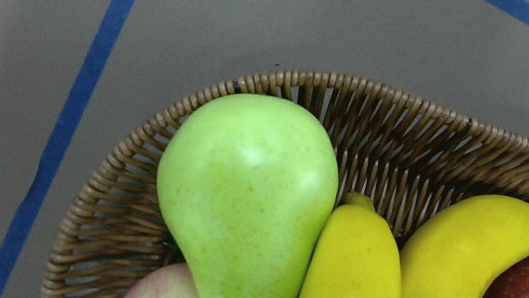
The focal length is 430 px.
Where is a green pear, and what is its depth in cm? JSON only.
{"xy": [247, 174], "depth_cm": 15.2}
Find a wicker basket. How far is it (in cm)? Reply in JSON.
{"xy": [417, 155], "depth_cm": 20.8}
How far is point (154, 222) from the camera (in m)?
0.20
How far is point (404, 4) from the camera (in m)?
0.22
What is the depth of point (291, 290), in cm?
15.3
